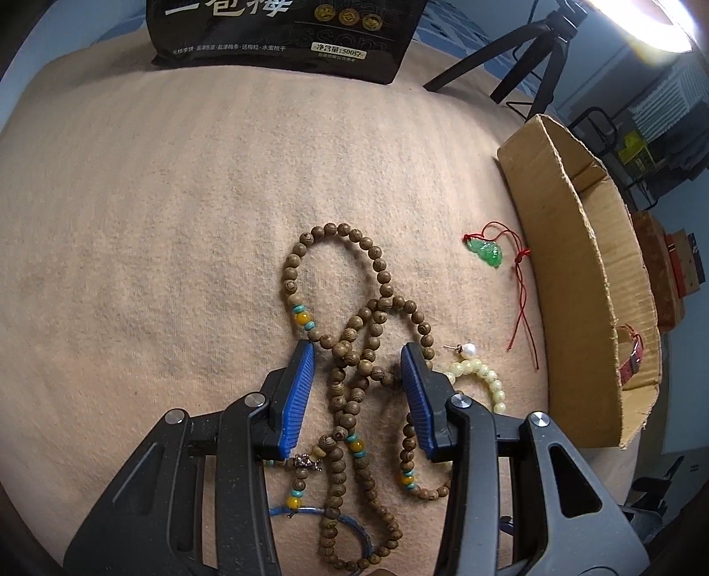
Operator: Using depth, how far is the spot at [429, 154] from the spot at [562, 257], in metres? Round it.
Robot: 0.12 meters
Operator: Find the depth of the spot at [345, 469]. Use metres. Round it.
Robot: 0.10 meters
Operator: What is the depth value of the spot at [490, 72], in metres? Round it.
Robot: 0.35 meters
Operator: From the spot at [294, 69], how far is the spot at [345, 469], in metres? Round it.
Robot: 0.28 meters
